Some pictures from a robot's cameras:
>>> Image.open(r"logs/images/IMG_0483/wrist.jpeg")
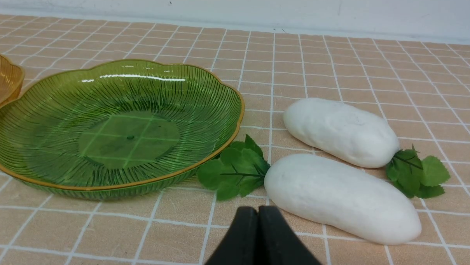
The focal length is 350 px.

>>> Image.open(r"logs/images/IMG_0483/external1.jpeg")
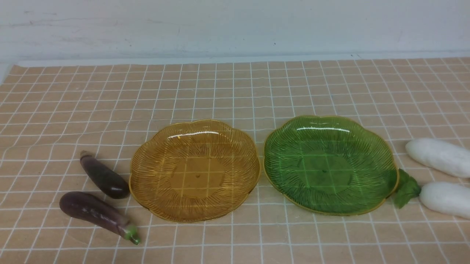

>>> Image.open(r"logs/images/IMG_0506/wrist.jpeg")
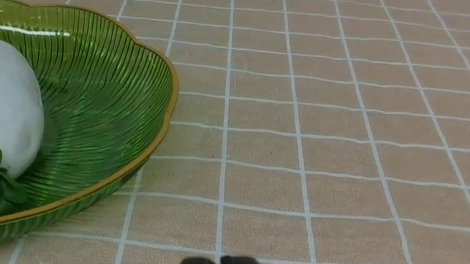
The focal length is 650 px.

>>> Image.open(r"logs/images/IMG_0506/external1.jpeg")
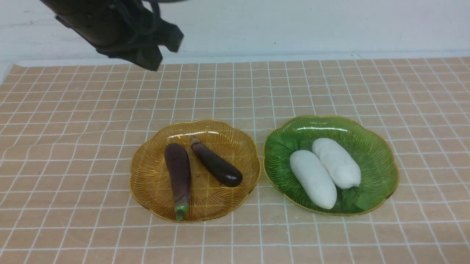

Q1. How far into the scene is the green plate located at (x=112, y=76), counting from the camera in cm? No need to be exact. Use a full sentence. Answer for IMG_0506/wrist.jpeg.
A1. The green plate located at (x=112, y=76) lies at roughly 43cm from the camera.

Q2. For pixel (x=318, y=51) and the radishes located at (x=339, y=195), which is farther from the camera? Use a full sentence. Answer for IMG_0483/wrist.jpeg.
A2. Comparing how far pixel (x=318, y=51) and the radishes located at (x=339, y=195) are from the camera, the farther is pixel (x=318, y=51).

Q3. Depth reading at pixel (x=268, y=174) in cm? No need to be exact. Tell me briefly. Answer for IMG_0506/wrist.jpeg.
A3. The z-distance from the camera to pixel (x=268, y=174) is 40cm.

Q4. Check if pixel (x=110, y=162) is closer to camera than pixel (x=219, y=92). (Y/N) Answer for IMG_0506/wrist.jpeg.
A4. Y.

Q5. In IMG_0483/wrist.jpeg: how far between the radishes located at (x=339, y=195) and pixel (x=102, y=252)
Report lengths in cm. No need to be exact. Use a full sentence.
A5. The estimated distance from pixel (x=102, y=252) to the radishes located at (x=339, y=195) is 20cm.

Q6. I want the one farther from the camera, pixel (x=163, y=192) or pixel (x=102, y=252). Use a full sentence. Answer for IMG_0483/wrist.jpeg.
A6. In terms of distance to the camera, between pixel (x=163, y=192) and pixel (x=102, y=252) the larger belongs to pixel (x=163, y=192).

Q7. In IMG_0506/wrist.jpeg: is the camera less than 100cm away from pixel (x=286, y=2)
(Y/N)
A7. Y.

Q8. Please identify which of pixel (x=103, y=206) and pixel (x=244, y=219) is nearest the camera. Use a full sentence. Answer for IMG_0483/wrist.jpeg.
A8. Between pixel (x=103, y=206) and pixel (x=244, y=219), the one that comes first in depth is pixel (x=244, y=219).

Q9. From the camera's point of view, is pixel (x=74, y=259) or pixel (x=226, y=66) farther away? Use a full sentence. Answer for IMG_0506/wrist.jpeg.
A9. Of the pair pixel (x=226, y=66) and pixel (x=74, y=259), the one farther out is pixel (x=226, y=66).

